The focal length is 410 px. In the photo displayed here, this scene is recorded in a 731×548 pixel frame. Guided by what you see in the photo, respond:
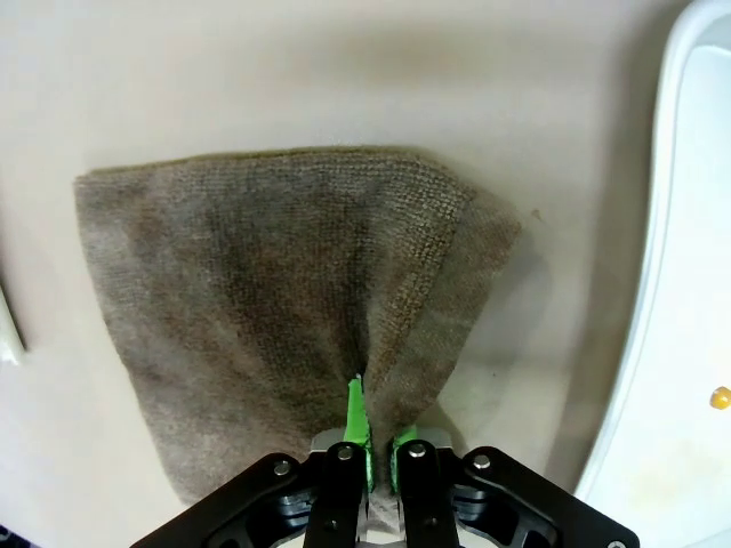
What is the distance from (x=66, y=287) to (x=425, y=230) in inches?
6.35

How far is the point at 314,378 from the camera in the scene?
142 millimetres

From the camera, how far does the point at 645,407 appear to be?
0.151m

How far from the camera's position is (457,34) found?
108mm

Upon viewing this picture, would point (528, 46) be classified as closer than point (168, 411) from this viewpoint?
Yes

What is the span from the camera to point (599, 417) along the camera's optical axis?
0.158 metres

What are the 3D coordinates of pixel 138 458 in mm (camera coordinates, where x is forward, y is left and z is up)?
(201, 130, -101)

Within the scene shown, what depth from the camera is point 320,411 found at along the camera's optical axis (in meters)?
0.149

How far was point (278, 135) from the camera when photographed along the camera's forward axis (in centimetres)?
12.6

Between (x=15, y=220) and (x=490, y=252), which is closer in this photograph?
(x=490, y=252)

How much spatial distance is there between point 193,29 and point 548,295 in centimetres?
15.3

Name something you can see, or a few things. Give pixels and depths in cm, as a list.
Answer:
- brown cloth (264,297): 13.2 cm

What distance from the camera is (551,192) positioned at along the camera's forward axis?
12.5 cm

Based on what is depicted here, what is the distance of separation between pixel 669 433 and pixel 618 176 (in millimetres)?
134

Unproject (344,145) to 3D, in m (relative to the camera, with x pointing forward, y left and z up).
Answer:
(0.126, 0.006, 0.043)

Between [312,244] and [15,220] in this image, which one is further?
[15,220]

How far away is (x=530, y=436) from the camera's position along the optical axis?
16.5cm

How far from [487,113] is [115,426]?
231mm
